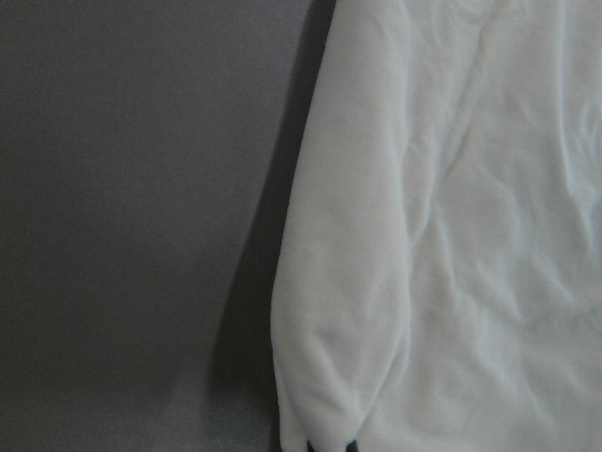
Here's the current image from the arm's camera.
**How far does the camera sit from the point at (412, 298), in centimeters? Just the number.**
16.9

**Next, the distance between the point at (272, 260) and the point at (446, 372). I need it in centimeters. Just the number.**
8.7

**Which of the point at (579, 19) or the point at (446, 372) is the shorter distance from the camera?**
point at (446, 372)

